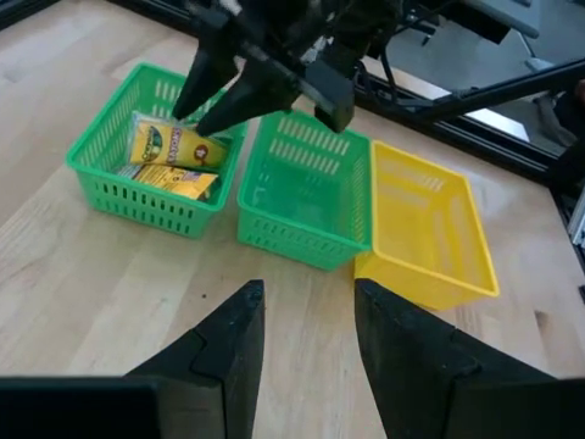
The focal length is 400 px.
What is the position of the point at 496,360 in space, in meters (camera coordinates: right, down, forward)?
(0.032, 0.022, 0.064)

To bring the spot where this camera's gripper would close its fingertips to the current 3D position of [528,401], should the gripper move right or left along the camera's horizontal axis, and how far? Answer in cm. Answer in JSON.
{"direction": "right", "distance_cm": 2.2}

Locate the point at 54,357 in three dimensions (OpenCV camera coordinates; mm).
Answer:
(-149, 86, 235)

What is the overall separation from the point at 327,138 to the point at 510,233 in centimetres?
26.2

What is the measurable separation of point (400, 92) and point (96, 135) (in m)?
0.45

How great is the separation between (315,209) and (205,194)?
0.14 m

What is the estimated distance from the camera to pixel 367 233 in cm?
32.6

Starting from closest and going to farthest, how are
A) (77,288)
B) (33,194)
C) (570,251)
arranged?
1. (77,288)
2. (33,194)
3. (570,251)

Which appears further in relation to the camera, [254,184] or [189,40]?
[189,40]

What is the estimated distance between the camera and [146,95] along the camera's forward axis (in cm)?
36.6

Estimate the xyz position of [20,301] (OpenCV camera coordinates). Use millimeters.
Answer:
(-180, 54, 248)

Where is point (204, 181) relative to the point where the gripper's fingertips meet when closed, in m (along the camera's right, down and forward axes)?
(-0.072, -0.050, 0.191)

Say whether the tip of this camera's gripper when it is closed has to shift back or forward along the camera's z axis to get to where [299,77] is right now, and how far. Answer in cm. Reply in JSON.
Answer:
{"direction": "forward", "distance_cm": 16.4}

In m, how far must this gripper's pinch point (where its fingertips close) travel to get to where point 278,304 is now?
0.21

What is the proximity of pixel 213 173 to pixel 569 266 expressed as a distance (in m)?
0.44

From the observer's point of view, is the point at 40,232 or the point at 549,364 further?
the point at 549,364

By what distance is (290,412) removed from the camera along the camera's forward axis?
0.27 m

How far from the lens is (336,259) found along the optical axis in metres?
0.33

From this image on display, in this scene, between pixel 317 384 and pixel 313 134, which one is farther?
pixel 313 134

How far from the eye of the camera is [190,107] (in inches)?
12.33

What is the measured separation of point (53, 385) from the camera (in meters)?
0.03

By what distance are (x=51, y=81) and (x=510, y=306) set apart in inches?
20.40

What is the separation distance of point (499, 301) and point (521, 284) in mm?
50

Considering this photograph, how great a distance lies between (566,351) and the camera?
39.4 centimetres

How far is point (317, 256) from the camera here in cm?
33.5

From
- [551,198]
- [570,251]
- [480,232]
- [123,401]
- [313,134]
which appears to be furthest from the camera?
[551,198]

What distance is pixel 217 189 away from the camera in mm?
305
